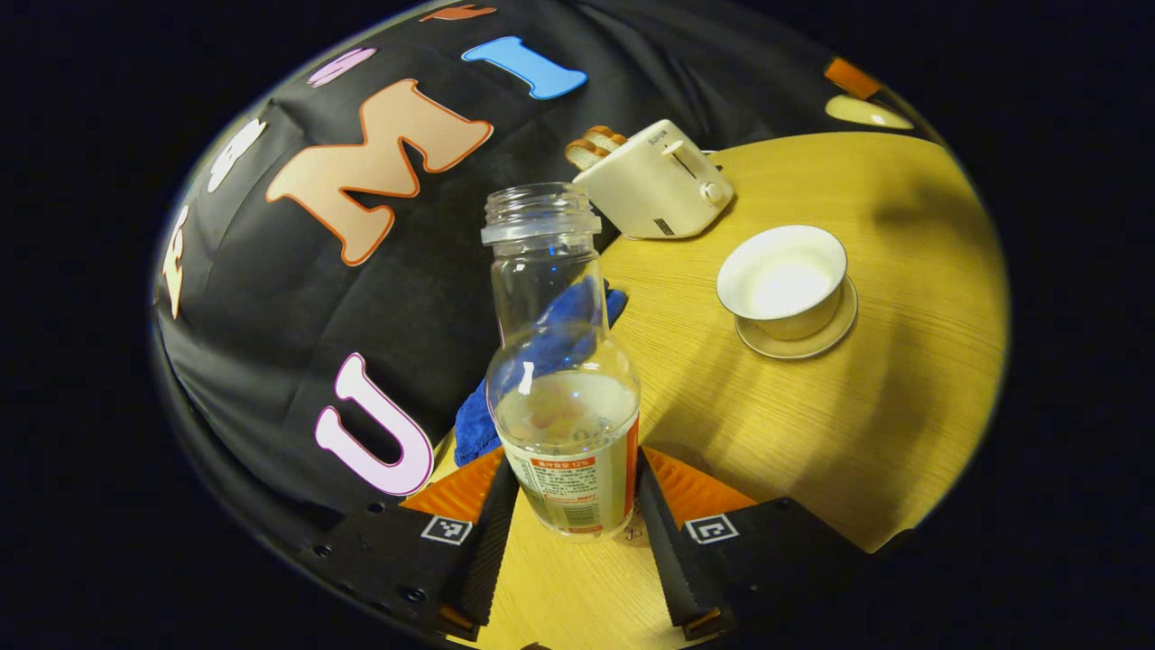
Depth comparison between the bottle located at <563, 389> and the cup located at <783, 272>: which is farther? the cup
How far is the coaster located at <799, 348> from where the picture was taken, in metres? about 0.144 metres
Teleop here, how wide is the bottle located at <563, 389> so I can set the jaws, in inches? about 1.9 inches
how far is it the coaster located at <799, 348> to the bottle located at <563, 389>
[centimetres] about 15.7 centimetres
